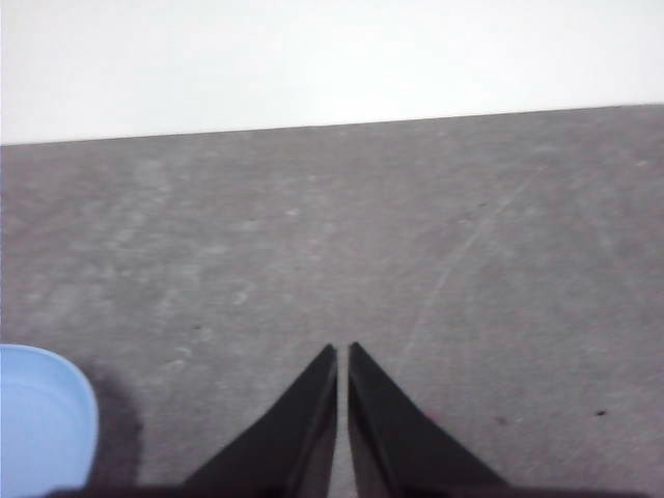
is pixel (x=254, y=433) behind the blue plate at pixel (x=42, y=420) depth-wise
no

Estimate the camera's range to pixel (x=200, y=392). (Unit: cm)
Estimated at 27.9 cm.

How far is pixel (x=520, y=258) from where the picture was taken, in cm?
The camera is 37.8 cm from pixel (x=520, y=258).

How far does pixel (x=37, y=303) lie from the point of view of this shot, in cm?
36.3 cm or so.

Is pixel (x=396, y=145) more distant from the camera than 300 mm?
yes

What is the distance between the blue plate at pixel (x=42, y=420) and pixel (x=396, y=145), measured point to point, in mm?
~487 mm

